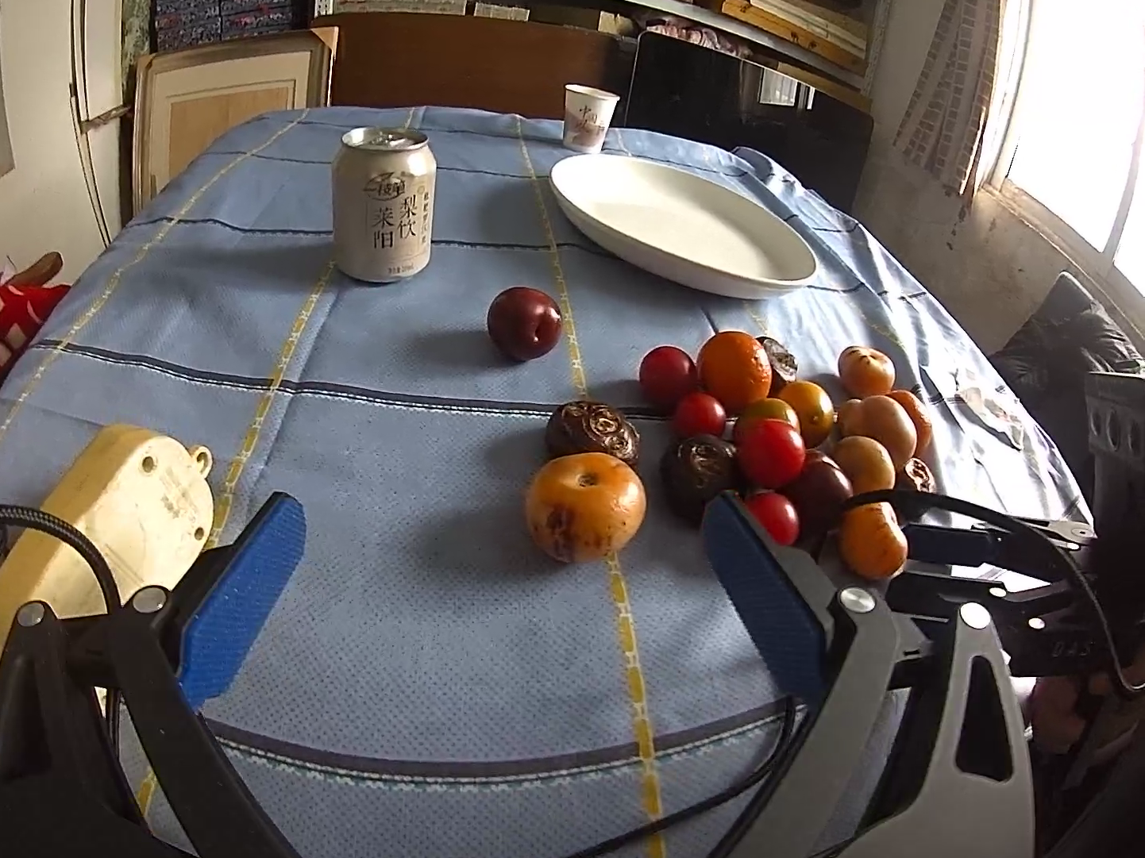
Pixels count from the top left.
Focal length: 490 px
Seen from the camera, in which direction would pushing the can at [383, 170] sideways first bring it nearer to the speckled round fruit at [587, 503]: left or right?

Right.

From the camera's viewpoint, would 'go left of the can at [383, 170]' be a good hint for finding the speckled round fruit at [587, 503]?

No.

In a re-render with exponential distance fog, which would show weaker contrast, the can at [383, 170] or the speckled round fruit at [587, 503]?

The can.

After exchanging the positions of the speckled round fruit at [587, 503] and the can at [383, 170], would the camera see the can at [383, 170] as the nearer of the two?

Yes.

